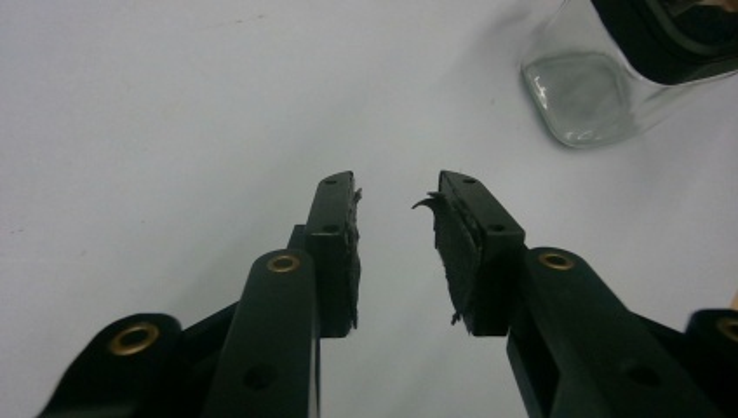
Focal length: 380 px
Please determine how far apart the jar @ (583, 100) and pixel (42, 140) are. Roughly is fine.
32 cm

Using depth, how far is pixel (554, 155) from pixel (361, 103)? Roughly is fine.
12 cm

Determine whether the jar @ (583, 100) or pixel (152, 244) is closer to the camera.
pixel (152, 244)

Depth-wise, pixel (498, 347) or pixel (202, 39): which comes first?
pixel (498, 347)

Work out whether pixel (683, 133) or pixel (42, 140) is the more distant one.
pixel (683, 133)

Pixel (202, 39) from pixel (683, 133), distance? Roughly is fine.
31 cm

